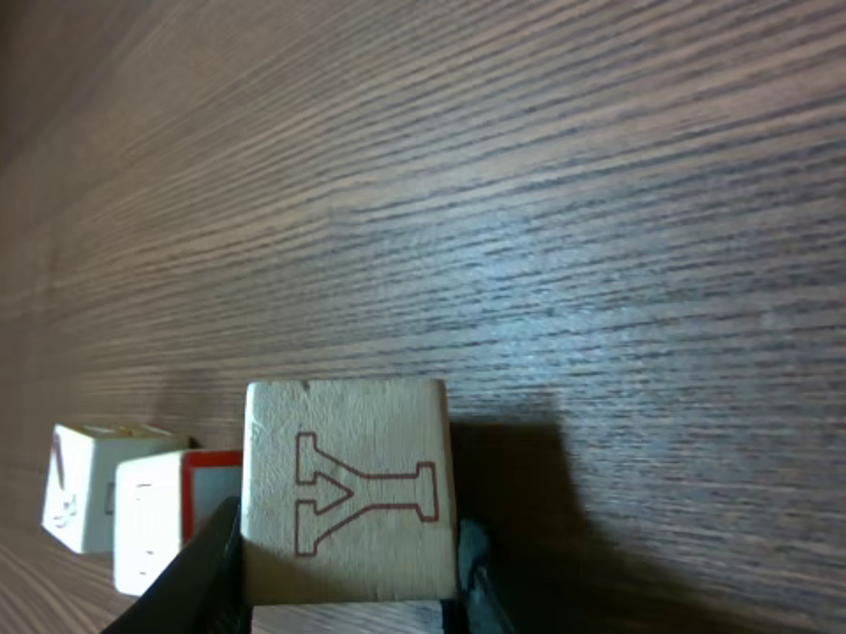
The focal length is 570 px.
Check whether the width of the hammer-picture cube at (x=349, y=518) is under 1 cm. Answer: Nope
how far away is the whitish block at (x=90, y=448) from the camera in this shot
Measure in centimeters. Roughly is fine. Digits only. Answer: 15
